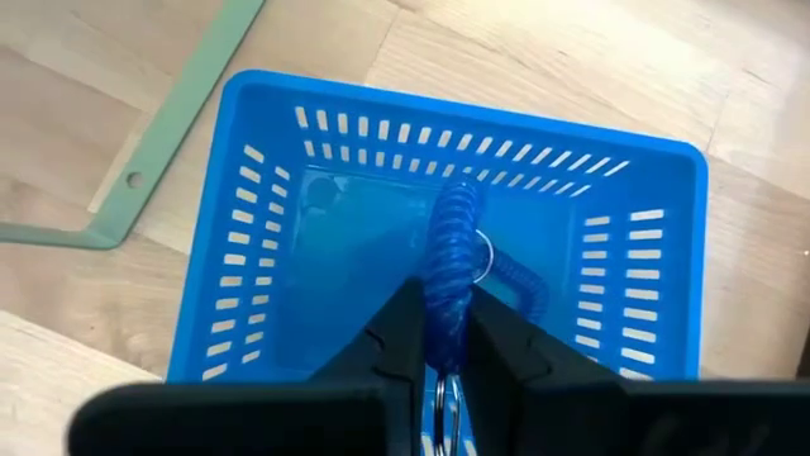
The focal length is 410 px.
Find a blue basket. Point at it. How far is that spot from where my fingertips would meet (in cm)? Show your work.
Where the fingertips would meet: at (442, 297), depth ≈ 10.9 cm
Blue basket: at (255, 255), depth ≈ 14.1 cm
Forward = object depth - fingertip depth = 14.1 - 10.9 = 3.2 cm
Right of the fingertips ≈ -6.1 cm
Down from the fingertips ≈ -0.9 cm
Straight-line distance = √(forward² + right² + down²) = √(3.2² + (-6.1)² + (-0.9)²) = 6.9 cm
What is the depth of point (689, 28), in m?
0.196
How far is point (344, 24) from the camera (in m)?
0.182
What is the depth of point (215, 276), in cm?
11.6
